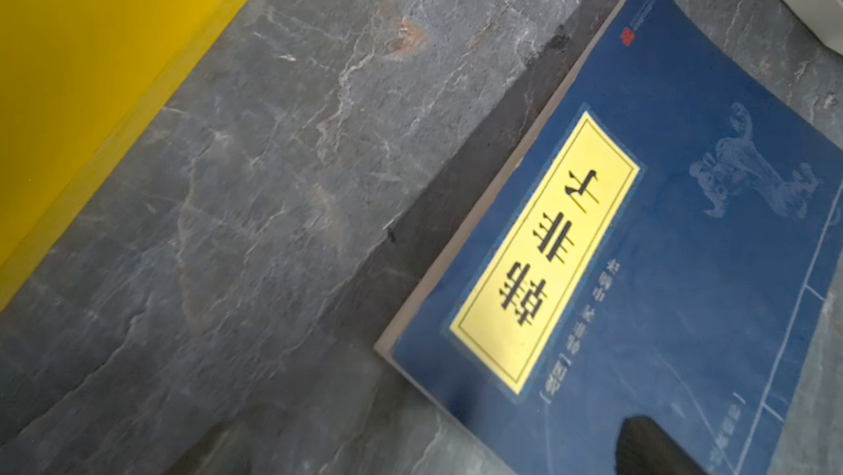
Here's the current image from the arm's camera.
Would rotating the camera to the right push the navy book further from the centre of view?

No

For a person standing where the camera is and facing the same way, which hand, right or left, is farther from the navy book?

Left

